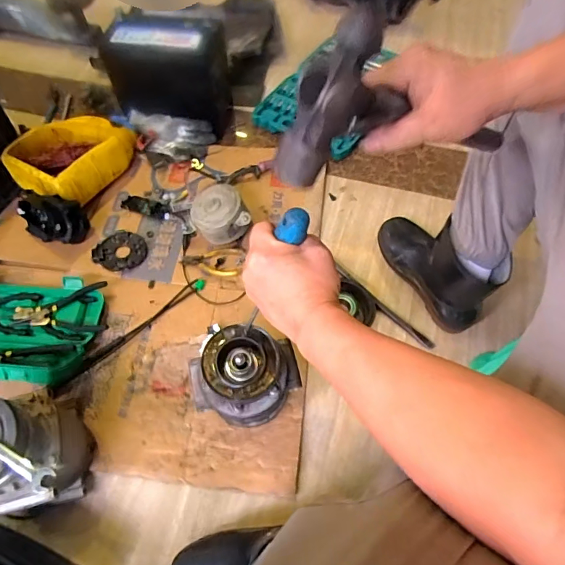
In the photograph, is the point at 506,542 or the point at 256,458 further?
the point at 256,458

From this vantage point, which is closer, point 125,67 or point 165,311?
point 165,311

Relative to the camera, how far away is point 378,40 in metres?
0.285

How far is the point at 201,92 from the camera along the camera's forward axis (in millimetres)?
1012

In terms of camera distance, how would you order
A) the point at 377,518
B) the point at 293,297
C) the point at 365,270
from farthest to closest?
the point at 365,270 → the point at 293,297 → the point at 377,518

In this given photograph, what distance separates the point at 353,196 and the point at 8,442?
2.420ft

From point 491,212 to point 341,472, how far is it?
16.86 inches

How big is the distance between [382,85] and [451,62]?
2.09 inches

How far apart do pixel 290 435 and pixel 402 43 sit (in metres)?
1.195

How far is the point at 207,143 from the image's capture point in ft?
3.255

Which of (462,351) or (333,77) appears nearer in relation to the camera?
(333,77)

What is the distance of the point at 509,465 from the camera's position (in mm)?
229

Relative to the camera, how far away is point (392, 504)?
10.91 inches

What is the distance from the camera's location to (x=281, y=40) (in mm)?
1232

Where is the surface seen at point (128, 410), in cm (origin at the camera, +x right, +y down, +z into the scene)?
(-24.9, 20.5, 67.9)

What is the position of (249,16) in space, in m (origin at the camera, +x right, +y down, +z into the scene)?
(-0.095, -0.748, 1.236)

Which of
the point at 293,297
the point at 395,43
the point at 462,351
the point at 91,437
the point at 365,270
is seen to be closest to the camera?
the point at 293,297

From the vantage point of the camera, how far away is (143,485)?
62.6 cm

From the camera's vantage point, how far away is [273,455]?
0.638 metres

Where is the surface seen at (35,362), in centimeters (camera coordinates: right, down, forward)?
(-38.0, 12.3, 64.8)

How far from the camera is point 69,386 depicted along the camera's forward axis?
2.274 feet

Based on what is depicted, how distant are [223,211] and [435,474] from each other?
0.624 meters

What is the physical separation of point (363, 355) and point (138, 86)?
0.897 meters
